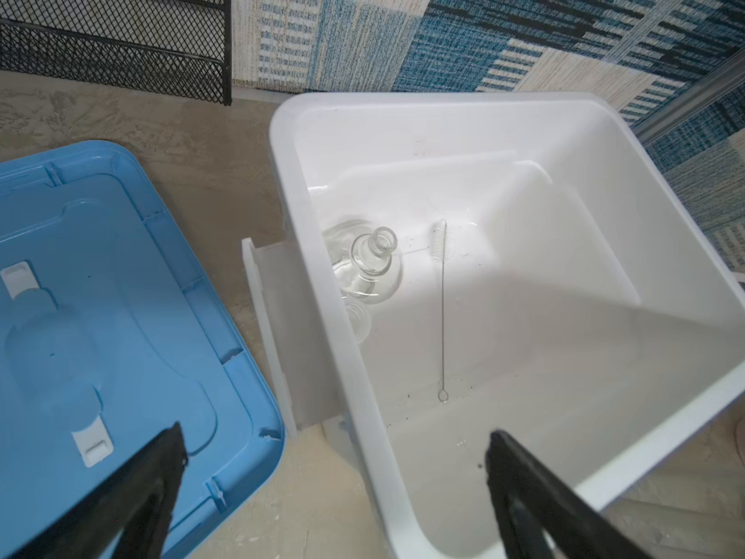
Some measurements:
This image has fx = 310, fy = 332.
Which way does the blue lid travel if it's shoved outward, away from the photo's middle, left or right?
left
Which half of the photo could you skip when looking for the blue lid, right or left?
right
